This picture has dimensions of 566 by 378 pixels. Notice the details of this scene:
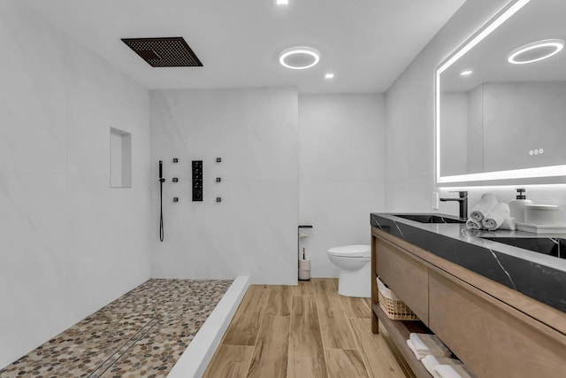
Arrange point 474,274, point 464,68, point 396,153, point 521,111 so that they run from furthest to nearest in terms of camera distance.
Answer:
point 396,153 → point 464,68 → point 521,111 → point 474,274

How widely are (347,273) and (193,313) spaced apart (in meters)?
1.53

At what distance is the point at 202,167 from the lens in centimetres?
351

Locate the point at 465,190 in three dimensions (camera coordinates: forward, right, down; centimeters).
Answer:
(195, 120, 1)

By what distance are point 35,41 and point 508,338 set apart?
2970 mm

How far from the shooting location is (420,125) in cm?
258

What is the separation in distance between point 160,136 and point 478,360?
354cm

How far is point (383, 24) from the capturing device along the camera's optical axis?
2.16 metres

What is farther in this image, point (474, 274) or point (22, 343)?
point (22, 343)

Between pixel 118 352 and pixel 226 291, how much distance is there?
1173 millimetres

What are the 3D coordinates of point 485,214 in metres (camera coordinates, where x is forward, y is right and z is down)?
(1.36, 0.93, 0.12)

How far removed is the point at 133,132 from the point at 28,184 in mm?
1389

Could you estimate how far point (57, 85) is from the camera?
220 cm

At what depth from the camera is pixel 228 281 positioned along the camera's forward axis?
11.2 ft

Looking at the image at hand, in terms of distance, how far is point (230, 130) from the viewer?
3506 mm

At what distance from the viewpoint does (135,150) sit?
3.27m

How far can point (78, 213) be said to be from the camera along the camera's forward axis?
7.88ft

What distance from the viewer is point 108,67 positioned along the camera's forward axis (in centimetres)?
279

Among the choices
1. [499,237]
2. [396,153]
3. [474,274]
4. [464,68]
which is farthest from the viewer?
[396,153]

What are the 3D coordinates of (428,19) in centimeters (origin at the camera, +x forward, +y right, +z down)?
(207, 101, -118)

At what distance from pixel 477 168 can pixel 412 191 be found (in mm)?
977

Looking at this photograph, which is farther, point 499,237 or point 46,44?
point 46,44
